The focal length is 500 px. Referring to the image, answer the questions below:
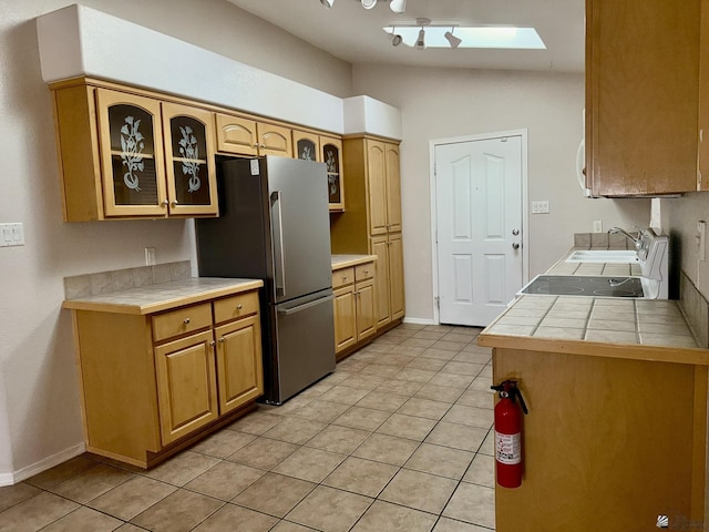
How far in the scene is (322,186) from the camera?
373cm

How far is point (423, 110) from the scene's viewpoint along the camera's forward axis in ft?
16.8

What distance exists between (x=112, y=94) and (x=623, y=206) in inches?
159

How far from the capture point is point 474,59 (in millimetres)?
4367

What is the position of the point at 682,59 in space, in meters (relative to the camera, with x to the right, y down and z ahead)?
(0.78, -0.49, 1.19)

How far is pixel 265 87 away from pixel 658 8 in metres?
2.79

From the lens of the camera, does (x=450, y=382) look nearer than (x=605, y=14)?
No

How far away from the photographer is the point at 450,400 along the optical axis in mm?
3254

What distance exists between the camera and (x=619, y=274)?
108 inches

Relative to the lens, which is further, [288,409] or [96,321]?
[288,409]

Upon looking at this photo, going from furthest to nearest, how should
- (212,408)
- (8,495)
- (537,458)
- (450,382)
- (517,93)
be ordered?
(517,93) → (450,382) → (212,408) → (8,495) → (537,458)

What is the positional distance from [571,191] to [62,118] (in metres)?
4.01

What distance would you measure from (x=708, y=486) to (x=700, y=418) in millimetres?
169

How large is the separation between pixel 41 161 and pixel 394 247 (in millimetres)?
3327

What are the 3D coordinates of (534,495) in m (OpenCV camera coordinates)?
(0.57, 0.73, 1.59)

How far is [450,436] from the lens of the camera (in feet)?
9.04

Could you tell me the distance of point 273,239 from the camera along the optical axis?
318 centimetres

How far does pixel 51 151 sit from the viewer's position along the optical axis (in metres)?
2.60

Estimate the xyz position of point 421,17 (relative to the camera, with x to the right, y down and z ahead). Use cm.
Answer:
(46, -170, 342)

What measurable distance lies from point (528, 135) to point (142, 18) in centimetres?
335

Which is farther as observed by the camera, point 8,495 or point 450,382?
point 450,382

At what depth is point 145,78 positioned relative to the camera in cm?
265

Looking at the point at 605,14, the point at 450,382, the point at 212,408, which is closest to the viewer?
the point at 605,14
